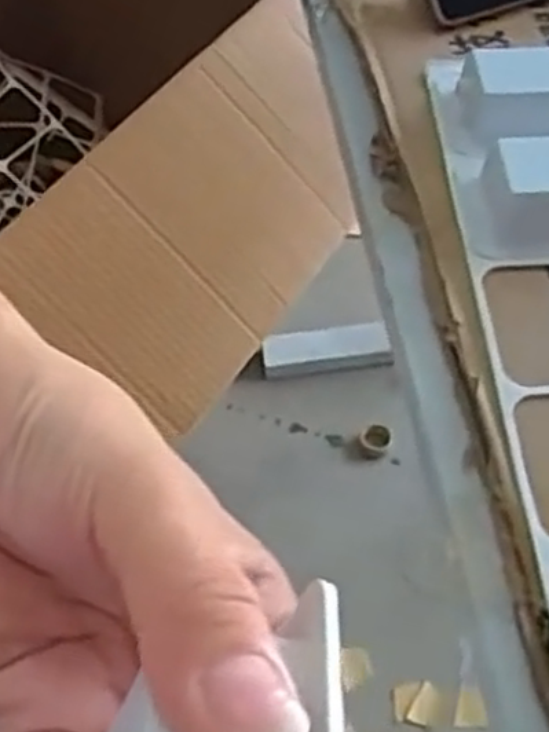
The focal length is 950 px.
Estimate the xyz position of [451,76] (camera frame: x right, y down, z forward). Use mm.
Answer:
(96, -158, 502)

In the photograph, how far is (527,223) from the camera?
0.422 meters

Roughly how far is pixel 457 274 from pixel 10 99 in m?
0.770

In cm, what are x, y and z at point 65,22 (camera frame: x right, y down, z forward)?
(-24.2, -39.9, 107.2)

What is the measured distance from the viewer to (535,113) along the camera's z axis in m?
0.454

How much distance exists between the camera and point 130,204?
2.293 ft

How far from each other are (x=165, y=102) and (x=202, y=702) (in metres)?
0.652

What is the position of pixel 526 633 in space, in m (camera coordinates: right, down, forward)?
(0.088, 0.092, 0.338)

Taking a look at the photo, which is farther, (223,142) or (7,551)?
(223,142)

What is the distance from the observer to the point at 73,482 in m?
0.194

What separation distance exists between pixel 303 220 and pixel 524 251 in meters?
0.353

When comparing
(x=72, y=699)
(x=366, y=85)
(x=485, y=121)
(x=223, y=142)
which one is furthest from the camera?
(x=223, y=142)

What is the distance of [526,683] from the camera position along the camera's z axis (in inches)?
13.06

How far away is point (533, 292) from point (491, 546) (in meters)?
0.120

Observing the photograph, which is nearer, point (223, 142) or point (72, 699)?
point (72, 699)

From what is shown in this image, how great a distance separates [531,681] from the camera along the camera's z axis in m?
0.330

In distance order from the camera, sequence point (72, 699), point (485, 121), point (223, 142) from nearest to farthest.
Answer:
point (72, 699), point (485, 121), point (223, 142)

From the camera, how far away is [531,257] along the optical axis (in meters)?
0.425

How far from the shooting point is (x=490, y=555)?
0.361 meters

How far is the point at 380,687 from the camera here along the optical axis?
3.201ft

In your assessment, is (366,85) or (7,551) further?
(366,85)

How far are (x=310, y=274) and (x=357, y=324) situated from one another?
416mm

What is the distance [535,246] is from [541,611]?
166 mm
